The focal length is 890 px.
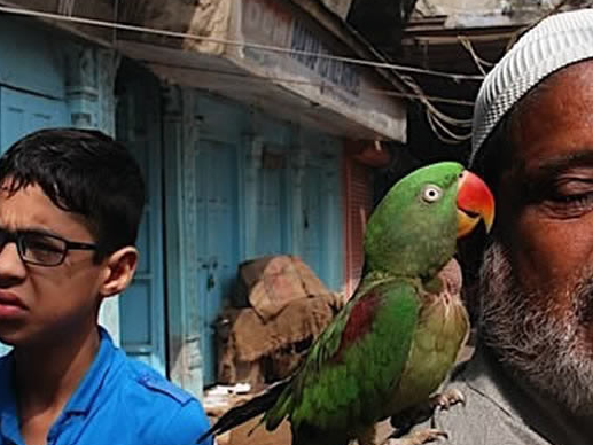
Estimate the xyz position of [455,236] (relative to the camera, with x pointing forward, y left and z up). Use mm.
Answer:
(1812, -327, -29)

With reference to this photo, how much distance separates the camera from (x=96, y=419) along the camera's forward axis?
1.96 m

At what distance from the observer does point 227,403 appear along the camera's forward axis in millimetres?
7516

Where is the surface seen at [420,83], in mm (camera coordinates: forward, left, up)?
(13680, -1908, 2144)

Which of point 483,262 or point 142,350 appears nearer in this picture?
point 483,262

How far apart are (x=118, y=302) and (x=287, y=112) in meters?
3.61

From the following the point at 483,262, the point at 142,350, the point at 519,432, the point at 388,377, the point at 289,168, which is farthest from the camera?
the point at 289,168

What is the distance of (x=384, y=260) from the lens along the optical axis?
1959 mm

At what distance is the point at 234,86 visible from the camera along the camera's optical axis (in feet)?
23.9

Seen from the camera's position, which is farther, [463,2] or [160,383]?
[463,2]

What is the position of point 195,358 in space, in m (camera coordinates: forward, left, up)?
(7.79, 0.88, -1.18)

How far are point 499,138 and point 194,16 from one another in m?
4.45

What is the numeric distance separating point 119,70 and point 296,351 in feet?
10.5

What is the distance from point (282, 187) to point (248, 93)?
3.13 metres

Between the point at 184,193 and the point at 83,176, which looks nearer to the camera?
the point at 83,176

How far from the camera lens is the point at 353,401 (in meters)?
1.87

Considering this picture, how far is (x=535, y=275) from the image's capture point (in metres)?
1.36

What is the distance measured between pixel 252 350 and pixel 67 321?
6150 mm

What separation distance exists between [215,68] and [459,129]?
8.66 metres

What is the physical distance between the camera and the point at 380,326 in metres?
1.87

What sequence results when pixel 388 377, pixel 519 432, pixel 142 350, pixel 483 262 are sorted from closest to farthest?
pixel 519 432 < pixel 483 262 < pixel 388 377 < pixel 142 350

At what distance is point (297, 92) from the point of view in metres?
7.71

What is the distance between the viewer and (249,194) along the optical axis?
9455 mm
